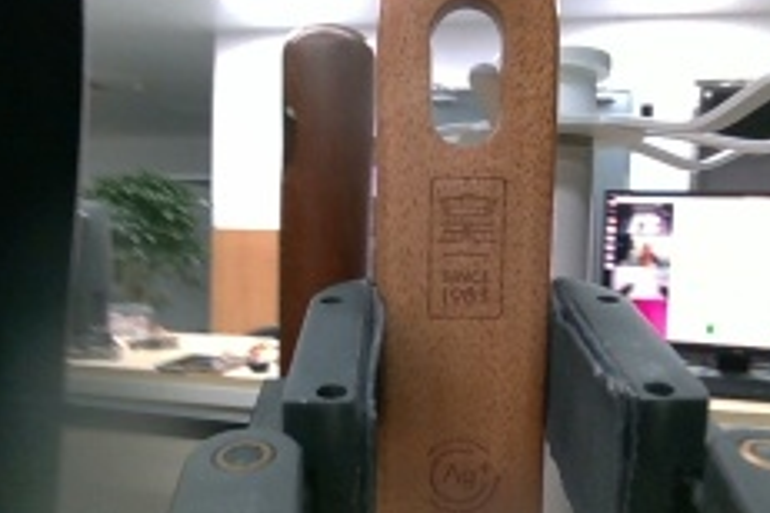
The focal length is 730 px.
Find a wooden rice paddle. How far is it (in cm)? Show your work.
Position in the image: (461, 194)
Edge pixels: (386, 305), (546, 307)
Size in pixels = sqrt((546 - 386)^2 + (307 - 305)^2) = 160 px
Real size: about 2.0 cm
Depth = focal length * real size / size in pixels = 730 * 2.0 / 160 = 9.1 cm
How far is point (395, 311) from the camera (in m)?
0.093
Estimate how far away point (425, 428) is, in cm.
9.4
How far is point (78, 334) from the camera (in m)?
1.944
